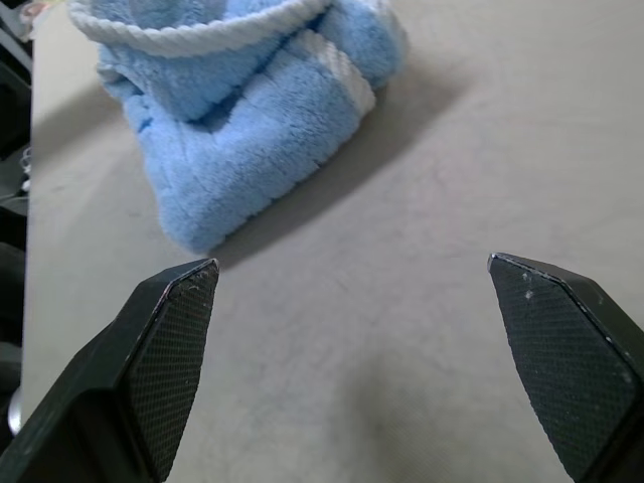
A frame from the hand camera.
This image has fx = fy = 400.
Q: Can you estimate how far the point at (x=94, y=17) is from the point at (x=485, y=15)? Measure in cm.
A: ~17.6cm
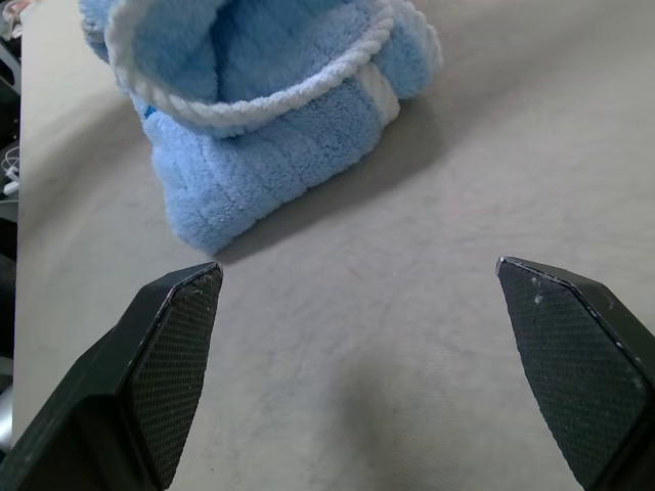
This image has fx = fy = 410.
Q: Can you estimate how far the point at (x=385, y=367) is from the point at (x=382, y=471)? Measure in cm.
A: ~2.8cm
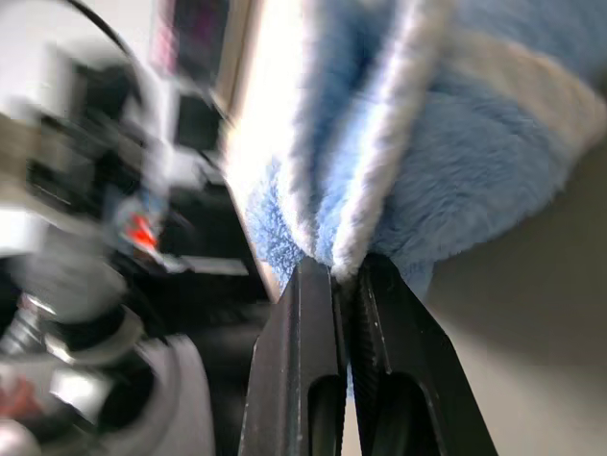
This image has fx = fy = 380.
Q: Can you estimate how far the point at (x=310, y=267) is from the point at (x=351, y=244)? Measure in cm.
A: ~1.0cm
